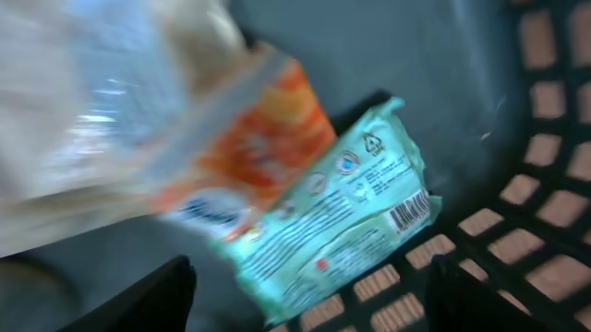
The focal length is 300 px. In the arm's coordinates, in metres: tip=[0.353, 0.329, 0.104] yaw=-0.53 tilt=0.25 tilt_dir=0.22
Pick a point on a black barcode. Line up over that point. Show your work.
Black barcode: pixel (409, 212)
Going straight down, the gripper lands at: (276, 211)
Gap right in the picture ≈ 0.071 m
Gap up in the picture ≈ -0.008 m
Picture right, in the arm's axes = (cos(yaw), sin(yaw)) = (cos(-0.53), sin(-0.53)) = (0.863, -0.506)
Picture up, in the arm's axes = (-sin(yaw), cos(yaw)) = (0.506, 0.863)
Move = gap right × picture right + gap up × picture up = 0.071 × (0.863, -0.506) + (-0.008) × (0.506, 0.863) = (0.057, -0.043) m
Goal = tip + move = (0.353, 0.329) + (0.057, -0.043) = (0.410, 0.286) m
Length of the move = √(0.057² + (-0.043)²) = 0.071 m
Lined up before the move (within 0.02 m)? 0.071 ≥ 0.02, so no
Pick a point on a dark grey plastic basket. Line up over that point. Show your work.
Dark grey plastic basket: pixel (545, 184)
Going straight down, the gripper lands at: (276, 211)
Gap right in the picture ≈ 0.139 m
Gap up in the picture ≈ 0.008 m
Picture right, in the arm's axes = (cos(yaw), sin(yaw)) = (cos(-0.53), sin(-0.53)) = (0.863, -0.506)
Picture up, in the arm's axes = (-sin(yaw), cos(yaw)) = (0.506, 0.863)
Move = gap right × picture right + gap up × picture up = 0.139 × (0.863, -0.506) + 0.008 × (0.506, 0.863) = (0.124, -0.063) m
Goal = tip + move = (0.353, 0.329) + (0.124, -0.063) = (0.477, 0.266) m
Length of the move = √(0.124² + (-0.063)²) = 0.139 m
Lined up before the move (within 0.02 m)? 0.139 ≥ 0.02, so no
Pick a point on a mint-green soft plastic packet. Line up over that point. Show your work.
Mint-green soft plastic packet: pixel (342, 221)
Going straight down, the gripper lands at: (276, 211)
Gap right in the picture ≈ 0.031 m
Gap up in the picture ≈ -0.008 m
Picture right, in the arm's axes = (cos(yaw), sin(yaw)) = (cos(-0.53), sin(-0.53)) = (0.863, -0.506)
Picture up, in the arm's axes = (-sin(yaw), cos(yaw)) = (0.506, 0.863)
Move = gap right × picture right + gap up × picture up = 0.031 × (0.863, -0.506) + (-0.008) × (0.506, 0.863) = (0.023, -0.023) m
Goal = tip + move = (0.353, 0.329) + (0.023, -0.023) = (0.376, 0.306) m
Length of the move = √(0.023² + (-0.023)²) = 0.033 m
Lined up before the move (within 0.02 m)? 0.033 ≥ 0.02, so no
